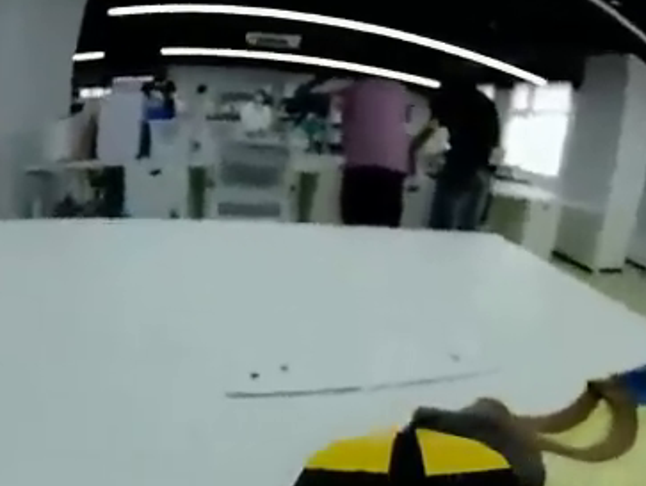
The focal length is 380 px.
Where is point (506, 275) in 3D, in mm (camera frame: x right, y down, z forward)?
(371, 63, 705)

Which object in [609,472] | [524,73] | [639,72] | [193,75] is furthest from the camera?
[193,75]

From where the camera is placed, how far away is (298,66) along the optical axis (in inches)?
232.33

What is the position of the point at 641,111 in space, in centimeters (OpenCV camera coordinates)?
(357.3, -167.5, 305.3)

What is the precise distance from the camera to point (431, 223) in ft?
7.70

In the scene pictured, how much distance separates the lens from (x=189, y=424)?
279mm

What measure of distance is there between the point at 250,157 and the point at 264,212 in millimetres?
332

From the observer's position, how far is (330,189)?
2308mm

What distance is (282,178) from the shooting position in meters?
2.17

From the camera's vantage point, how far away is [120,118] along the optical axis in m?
1.91

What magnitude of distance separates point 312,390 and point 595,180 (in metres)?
4.46

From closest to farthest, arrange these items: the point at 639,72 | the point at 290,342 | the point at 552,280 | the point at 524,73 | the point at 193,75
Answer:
the point at 290,342, the point at 552,280, the point at 639,72, the point at 524,73, the point at 193,75

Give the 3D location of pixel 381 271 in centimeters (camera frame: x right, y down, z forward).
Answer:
(10.3, 5.0, 65.9)

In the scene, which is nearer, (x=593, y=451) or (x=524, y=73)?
(x=593, y=451)

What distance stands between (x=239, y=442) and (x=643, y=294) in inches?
161.38

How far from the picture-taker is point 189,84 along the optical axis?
18.764ft

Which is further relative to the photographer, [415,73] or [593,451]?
[415,73]

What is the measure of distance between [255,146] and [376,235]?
1440 millimetres

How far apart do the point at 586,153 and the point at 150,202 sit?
4430 mm

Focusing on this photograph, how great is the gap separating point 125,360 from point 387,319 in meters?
0.33

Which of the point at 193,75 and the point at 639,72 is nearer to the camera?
the point at 639,72

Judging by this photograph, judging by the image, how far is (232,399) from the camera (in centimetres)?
31.8

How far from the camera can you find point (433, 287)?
0.61 meters
